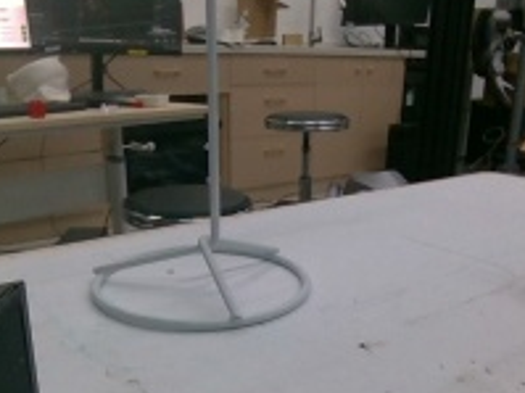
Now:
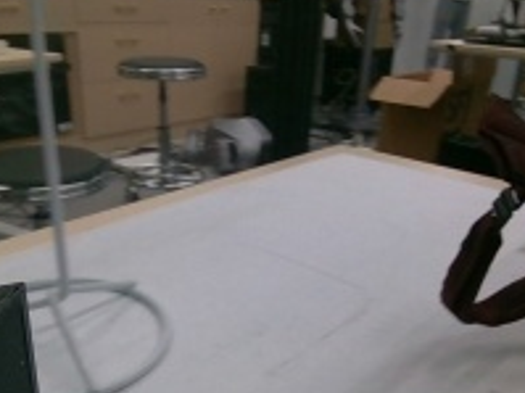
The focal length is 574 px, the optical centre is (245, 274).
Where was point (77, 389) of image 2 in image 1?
[223, 317]
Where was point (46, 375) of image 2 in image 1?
[194, 308]
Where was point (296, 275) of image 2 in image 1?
[438, 257]
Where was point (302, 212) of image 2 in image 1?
[445, 213]
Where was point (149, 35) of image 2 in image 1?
[295, 95]
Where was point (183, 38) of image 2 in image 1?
[328, 98]
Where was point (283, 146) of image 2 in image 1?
hidden
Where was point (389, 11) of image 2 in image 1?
out of view
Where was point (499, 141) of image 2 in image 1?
moved
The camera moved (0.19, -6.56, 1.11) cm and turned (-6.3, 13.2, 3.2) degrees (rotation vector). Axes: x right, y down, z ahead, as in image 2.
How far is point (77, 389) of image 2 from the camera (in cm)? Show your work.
Match in image 1: (223, 317)
Lens distortion: small
Without the rotation = (223, 317) rotated by (6.3, -13.2, -3.2) degrees = (88, 259)
Parallax in y = 259 - 389 = -130 px
Pixels from centre = 259 - 274 = -15 px
Depth = (focal length · move down - pixels from centre · move ahead) / parallax = (574 · (-6.56) - (-15) · 1.11) / (-130) = (-3765.44 - (-16.65)) / (-130) = -3748.79 / (-130) = 28.8 cm
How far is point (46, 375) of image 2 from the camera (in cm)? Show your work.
Match in image 1: (194, 308)
Lens distortion: small
Without the rotation = (194, 308) rotated by (6.3, -13.2, -3.2) degrees = (56, 251)
Parallax in y = 251 - 375 = -124 px
Pixels from centre = 251 - 274 = -23 px
Depth = (focal length · move down - pixels from centre · move ahead) / parallax = (574 · (-6.56) - (-23) · 1.11) / (-124) = (-3765.44 - (-25.53)) / (-124) = -3739.91 / (-124) = 30.2 cm
